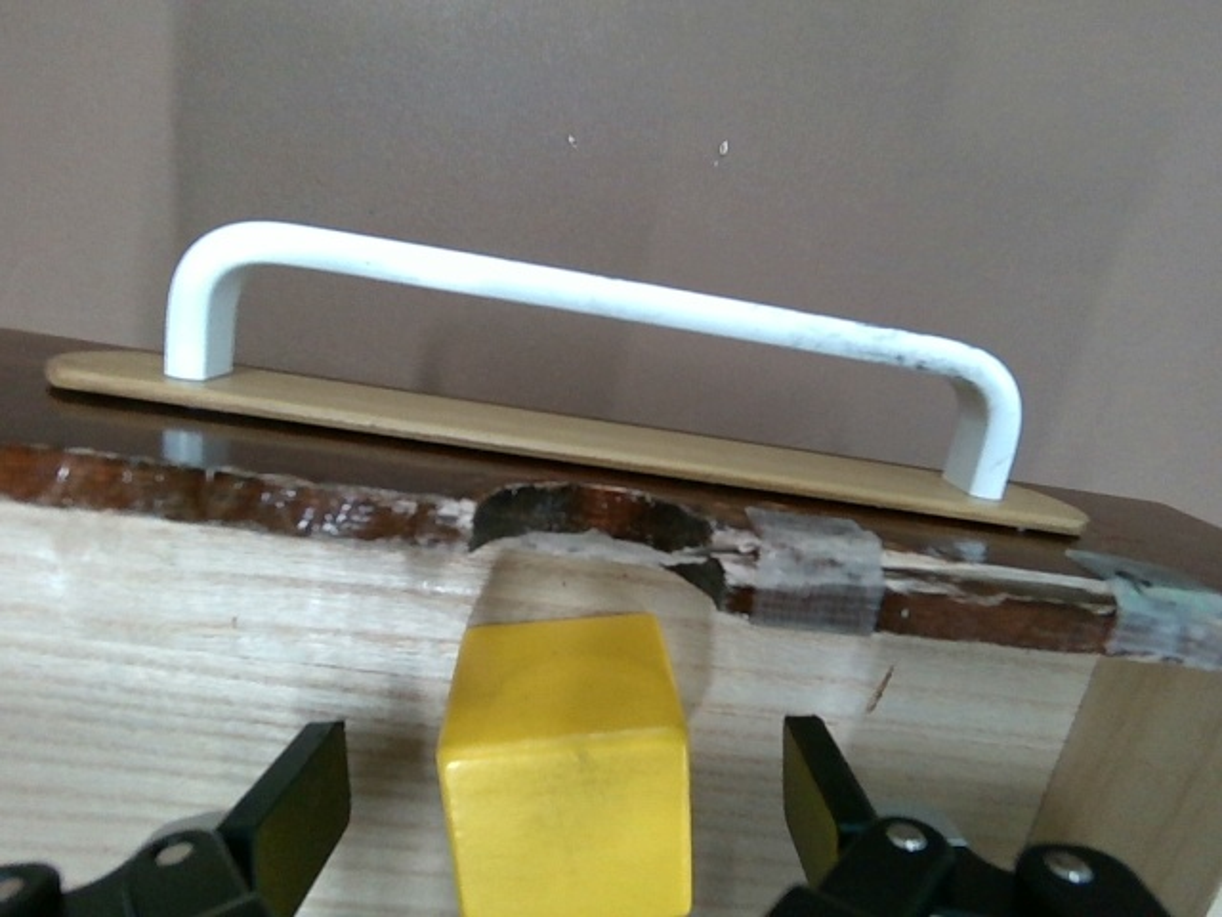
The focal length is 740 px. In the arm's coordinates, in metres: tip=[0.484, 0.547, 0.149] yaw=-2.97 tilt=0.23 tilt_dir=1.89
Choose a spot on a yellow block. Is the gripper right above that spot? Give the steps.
Yellow block: pixel (562, 753)
Spot straight below the gripper: (567, 730)
Error right in the picture ~ 0.000 m
Error up in the picture ~ 0.012 m, after correcting for the viewing angle (in raw pixels, the point is below the landing spot)
Picture right, in the arm's axes = (cos(yaw), sin(yaw)) = (cos(-2.97), sin(-2.97)) = (-0.985, -0.171)
Picture up, in the arm's axes = (-sin(yaw), cos(yaw)) = (0.171, -0.985)
Move = error right * picture right + error up * picture up = 0.000 * (-0.985, -0.171) + 0.012 * (0.171, -0.985) = (0.002, -0.012) m
New position = tip + move = (0.484, 0.547) + (0.002, -0.012) = (0.486, 0.535) m
Length of the move = sqrt(0.002**2 + (-0.012)**2) = 0.012 m
Lined up (within 0.02 m)? 0.012 < 0.02, so yes
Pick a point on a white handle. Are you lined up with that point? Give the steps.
White handle: pixel (205, 287)
Spot straight below the gripper: (567, 730)
Error right in the picture ~ -0.060 m
Error up in the picture ~ 0.098 m
Picture right, in the arm's axes = (cos(yaw), sin(yaw)) = (cos(-2.97), sin(-2.97)) = (-0.985, -0.171)
Picture up, in the arm's axes = (-sin(yaw), cos(yaw)) = (0.171, -0.985)
Move = error right * picture right + error up * picture up = -0.060 * (-0.985, -0.171) + 0.098 * (0.171, -0.985) = (0.076, -0.086) m
New position = tip + move = (0.484, 0.547) + (0.076, -0.086) = (0.560, 0.461) m
Length of the move = sqrt(0.076**2 + (-0.086)**2) = 0.115 m
Lined up (within 0.02 m)? 0.115 >= 0.02, so no
